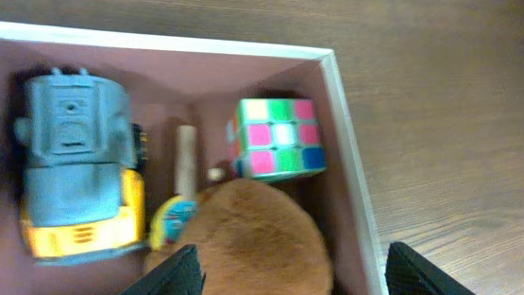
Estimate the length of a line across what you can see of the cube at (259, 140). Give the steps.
Actual size ≈ 7.6 cm
Endpoints: (227, 144), (319, 134)
Size in the image = √((319 - 227)² + (144 - 134)²) = 93 px
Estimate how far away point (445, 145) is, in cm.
36.8
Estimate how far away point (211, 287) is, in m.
0.159
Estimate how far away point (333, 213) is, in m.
0.220
